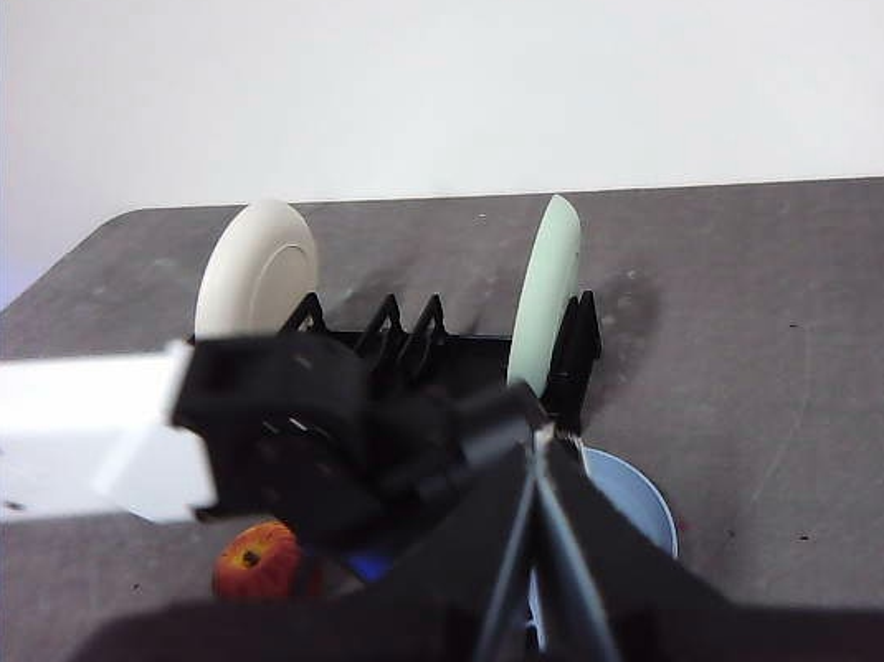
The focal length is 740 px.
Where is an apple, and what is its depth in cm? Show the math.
Position in the image: (258, 567)
Endpoints: (217, 560), (304, 560)
Span in the image = 304 - 217 = 87 px
Real span ~ 6.4 cm
Depth = focal length * real span / span in the image = 740 * 6.4 / 87 = 54.4 cm
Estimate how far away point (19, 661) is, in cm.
57.9
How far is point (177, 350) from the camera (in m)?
0.310
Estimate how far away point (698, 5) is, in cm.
81.8
